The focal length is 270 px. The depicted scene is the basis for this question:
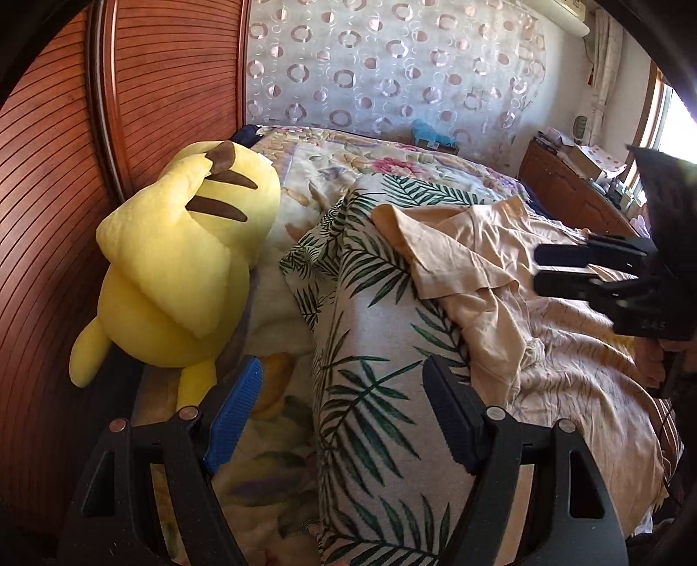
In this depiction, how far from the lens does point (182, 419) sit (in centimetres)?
6.7

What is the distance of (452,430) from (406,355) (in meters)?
0.085

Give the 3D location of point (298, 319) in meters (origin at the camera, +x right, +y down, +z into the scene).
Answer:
(-0.072, 0.044, 0.442)

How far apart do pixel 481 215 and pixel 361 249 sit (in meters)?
0.133

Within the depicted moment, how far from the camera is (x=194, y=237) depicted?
254mm

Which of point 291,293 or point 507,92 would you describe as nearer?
point 291,293

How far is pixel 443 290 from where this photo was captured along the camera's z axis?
0.187m

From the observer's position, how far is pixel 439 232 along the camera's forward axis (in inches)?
8.46

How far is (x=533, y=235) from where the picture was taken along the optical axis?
0.269m

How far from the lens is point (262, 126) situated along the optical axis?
39.42 inches

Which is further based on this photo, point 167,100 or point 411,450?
point 167,100

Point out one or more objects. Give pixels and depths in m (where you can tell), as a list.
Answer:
- wooden dresser (567, 191)
- palm-leaf print cloth (369, 392): 0.141 m
- floral quilt (348, 156): 0.971 m
- slatted wooden wardrobe (65, 217)
- yellow plush toy (183, 266): 0.236 m
- peach-coloured small garment (471, 261): 0.198 m

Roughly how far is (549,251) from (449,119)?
196.4 cm

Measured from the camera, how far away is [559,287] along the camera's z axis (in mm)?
150

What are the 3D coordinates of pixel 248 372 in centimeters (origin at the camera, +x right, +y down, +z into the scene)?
(-3.7, 3.1, 10.0)

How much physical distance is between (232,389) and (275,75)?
2.035 metres

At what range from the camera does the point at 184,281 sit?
234 millimetres

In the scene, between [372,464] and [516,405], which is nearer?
[372,464]
